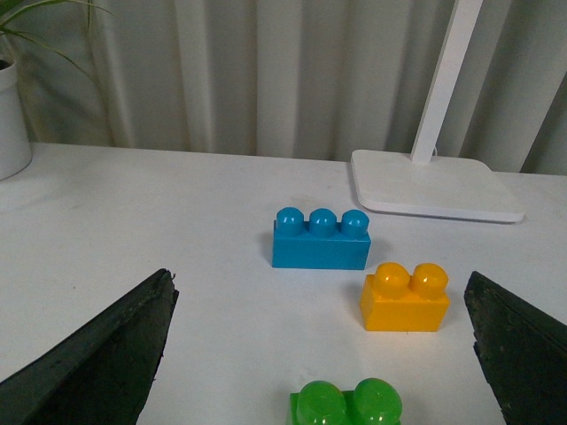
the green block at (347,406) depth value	21 centimeters
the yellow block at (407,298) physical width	7 centimeters
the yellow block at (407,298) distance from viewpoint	28 centimeters
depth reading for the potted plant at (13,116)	47 centimeters
